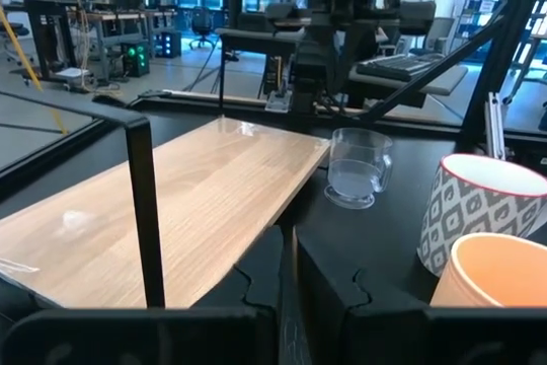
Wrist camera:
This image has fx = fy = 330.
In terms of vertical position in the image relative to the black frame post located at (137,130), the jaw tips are further down.
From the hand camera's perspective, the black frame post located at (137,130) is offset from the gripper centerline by 3.4 cm up.
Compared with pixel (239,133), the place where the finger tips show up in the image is lower.
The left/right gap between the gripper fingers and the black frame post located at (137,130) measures 5.2 cm to the left.
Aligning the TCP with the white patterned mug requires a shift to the right.
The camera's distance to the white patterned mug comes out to 25.0 cm.
